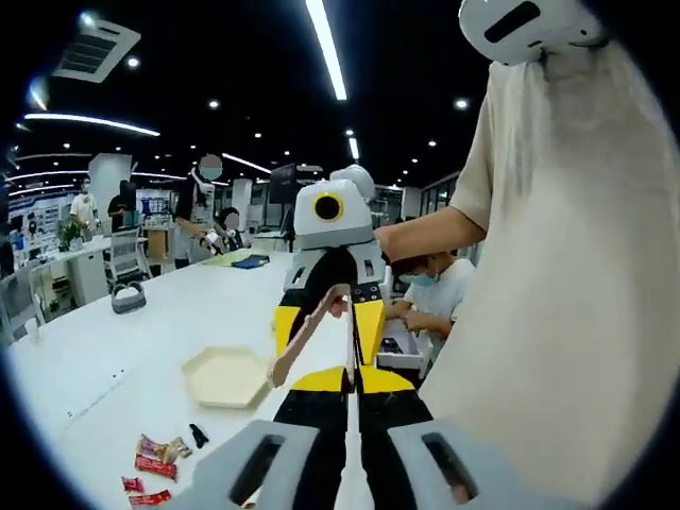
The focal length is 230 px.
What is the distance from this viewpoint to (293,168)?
1.826 metres

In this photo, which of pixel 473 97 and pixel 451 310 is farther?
pixel 473 97

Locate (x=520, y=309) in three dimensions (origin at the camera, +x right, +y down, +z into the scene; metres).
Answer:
(0.147, 0.041, 0.146)

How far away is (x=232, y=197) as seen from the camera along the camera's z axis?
526.2 centimetres

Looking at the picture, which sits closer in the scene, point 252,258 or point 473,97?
point 252,258

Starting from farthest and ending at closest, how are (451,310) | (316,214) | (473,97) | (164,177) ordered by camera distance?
(164,177) > (473,97) > (451,310) > (316,214)

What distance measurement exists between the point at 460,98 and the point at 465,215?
10.192 ft

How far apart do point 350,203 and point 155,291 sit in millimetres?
1057

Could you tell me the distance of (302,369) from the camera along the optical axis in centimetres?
49.8

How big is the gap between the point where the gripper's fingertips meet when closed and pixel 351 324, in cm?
2.0

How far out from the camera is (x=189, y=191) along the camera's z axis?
121.9cm

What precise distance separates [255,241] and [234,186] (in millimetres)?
4194

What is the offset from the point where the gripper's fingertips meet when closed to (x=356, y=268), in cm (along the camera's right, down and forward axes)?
(1.1, -4.5, 6.9)

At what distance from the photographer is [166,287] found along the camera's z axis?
32.33 inches

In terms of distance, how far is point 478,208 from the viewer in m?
0.309

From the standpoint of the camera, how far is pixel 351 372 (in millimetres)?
109

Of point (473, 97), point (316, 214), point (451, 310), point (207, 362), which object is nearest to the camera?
point (316, 214)

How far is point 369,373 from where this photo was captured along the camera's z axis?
97 mm

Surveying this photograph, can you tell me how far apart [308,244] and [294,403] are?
170 millimetres

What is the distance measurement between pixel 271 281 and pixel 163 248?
395.3 centimetres

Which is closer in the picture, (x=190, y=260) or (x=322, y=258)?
(x=322, y=258)

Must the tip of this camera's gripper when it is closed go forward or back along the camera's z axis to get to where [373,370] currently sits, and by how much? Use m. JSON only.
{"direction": "back", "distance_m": 0.023}

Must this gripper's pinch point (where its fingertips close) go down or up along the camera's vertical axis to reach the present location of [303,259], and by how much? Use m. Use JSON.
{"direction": "up", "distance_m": 0.052}

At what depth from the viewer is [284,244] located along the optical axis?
217.9 cm

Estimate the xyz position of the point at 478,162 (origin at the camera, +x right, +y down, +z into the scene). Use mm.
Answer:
(209, -159, 288)

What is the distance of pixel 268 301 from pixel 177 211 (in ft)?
3.402

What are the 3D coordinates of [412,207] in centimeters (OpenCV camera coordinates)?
(174.4, -143.5, 569.1)
